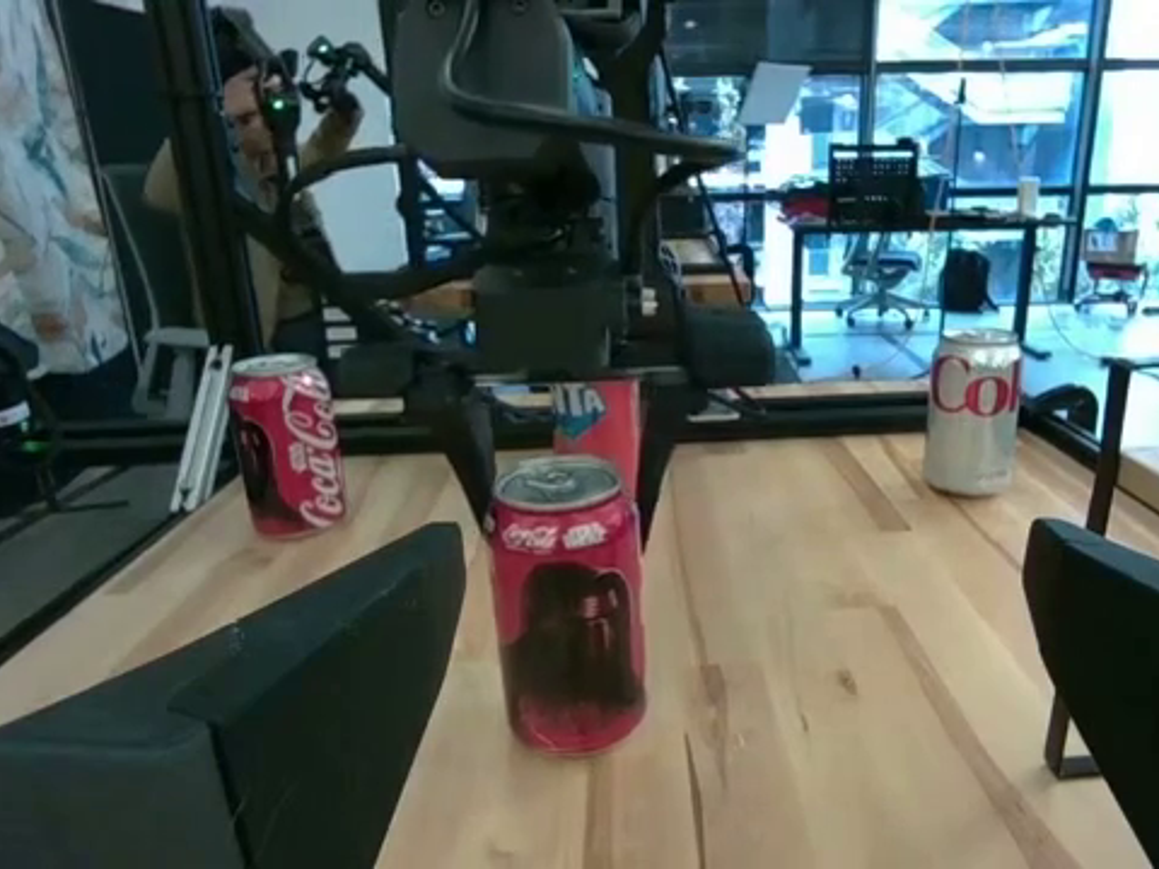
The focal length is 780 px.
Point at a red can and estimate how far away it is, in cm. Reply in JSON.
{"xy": [568, 522], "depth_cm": 32.2}
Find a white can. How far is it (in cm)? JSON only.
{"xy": [974, 375], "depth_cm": 59.4}
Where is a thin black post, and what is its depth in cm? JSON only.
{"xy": [191, 68], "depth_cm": 75.8}
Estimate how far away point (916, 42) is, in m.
4.17
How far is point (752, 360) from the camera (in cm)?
33.2
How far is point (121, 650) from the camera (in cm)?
46.9
